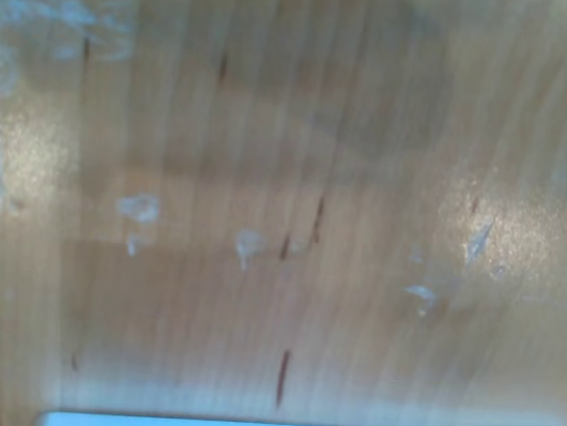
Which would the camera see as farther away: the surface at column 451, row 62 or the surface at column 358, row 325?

The surface at column 358, row 325.

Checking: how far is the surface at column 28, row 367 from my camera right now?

Approx. 144mm.

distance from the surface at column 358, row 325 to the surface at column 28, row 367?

Approx. 72mm.

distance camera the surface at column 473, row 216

Approx. 125mm.

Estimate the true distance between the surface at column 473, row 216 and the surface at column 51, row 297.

Approx. 85mm.

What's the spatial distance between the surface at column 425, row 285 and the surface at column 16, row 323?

Approx. 85mm.

